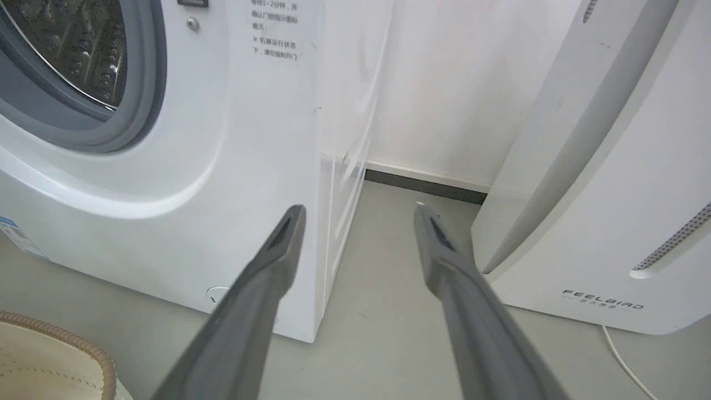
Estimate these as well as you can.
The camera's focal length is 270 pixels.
**Question:** Range to the spot at pixel 591,284, in m?
**Answer:** 0.455

**Question:** Range to the white FEELBIRD appliance @ 611,195, in m?
**Answer:** 0.343

**Question:** Range to the washing machine @ 222,139, in m?
**Answer:** 0.223

**Question:** Range to the basket @ 55,356, in m?
**Answer:** 0.330

**Question:** Range to the spot at pixel 327,22, in m?
**Answer:** 0.163

**Question:** Range to the spot at pixel 612,341, in m?
**Answer:** 0.522

**Question:** 1.3 m: is the spot at pixel 433,90 farther than that from the camera?
**Answer:** no

**Question:** The white FEELBIRD appliance @ 611,195 is how far from the basket @ 55,356, in m?
**Answer:** 0.751

